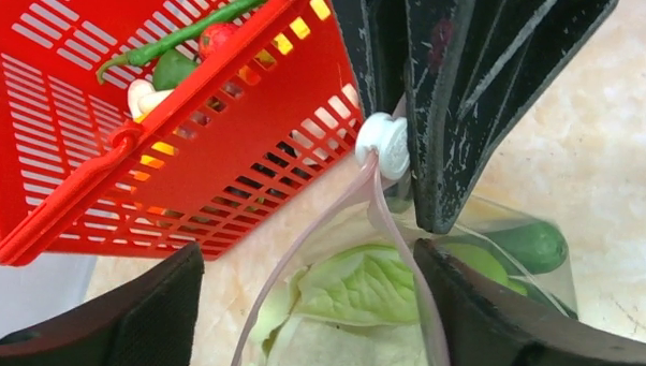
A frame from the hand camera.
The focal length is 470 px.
Query: How much distance separates the camera from the surface at <323, 322>? Use a full sentence.
Result: The camera sees the surface at <323, 322> at a depth of 167 mm.
Query: Judging by depth only, is the surface at <614, 112> nearer to the viewer than the surface at <457, 177>?
Result: No
Query: What is the depth value of the surface at <568, 133>? Use a full sentence.
Result: The distance between the lens and the surface at <568, 133> is 402 mm.
Query: For my depth test, please say which of the surface at <114, 75> and the surface at <360, 187> is the farther object. Use a full sentence.
Result: From the camera's viewpoint, the farther of the surface at <114, 75> and the surface at <360, 187> is the surface at <114, 75>.
Query: Estimate the true distance between the surface at <195, 347> and the surface at <114, 75>. Use a full sentence.
Result: Going straight from the surface at <195, 347> to the surface at <114, 75> covers 350 mm.
